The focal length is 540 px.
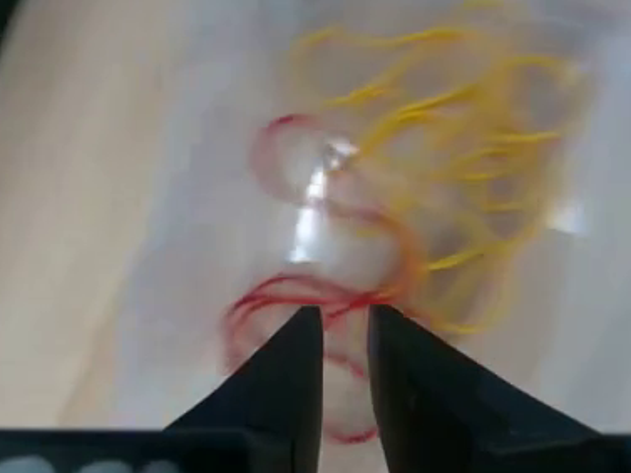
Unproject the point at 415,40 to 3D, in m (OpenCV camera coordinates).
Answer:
(0.038, -0.074, 0.206)

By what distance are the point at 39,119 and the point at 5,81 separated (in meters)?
0.02

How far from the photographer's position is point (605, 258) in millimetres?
198

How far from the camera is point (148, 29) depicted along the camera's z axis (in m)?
0.22

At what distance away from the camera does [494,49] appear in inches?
7.96

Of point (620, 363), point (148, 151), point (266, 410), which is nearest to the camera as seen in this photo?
point (266, 410)

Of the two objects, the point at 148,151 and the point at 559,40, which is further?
the point at 148,151

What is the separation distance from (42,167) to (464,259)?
0.18 m

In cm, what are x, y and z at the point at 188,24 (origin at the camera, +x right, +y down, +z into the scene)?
(-5.2, -8.6, 21.7)

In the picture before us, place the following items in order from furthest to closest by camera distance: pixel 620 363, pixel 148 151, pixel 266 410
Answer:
pixel 148 151, pixel 620 363, pixel 266 410

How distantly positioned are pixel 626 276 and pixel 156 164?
18.4cm

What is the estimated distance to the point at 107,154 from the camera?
0.22 m

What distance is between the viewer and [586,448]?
0.135ft

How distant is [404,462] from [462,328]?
12.8 cm

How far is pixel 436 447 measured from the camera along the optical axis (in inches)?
2.76

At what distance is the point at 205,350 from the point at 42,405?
0.253 ft

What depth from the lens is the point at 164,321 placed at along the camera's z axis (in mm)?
220

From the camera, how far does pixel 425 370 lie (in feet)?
0.25

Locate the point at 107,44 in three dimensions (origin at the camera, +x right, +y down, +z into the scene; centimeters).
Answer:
(-8.6, -8.0, 22.2)

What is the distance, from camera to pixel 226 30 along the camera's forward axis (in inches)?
8.48

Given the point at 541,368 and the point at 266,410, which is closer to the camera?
the point at 266,410

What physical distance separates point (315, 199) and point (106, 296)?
9.6cm

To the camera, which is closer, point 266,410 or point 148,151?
point 266,410
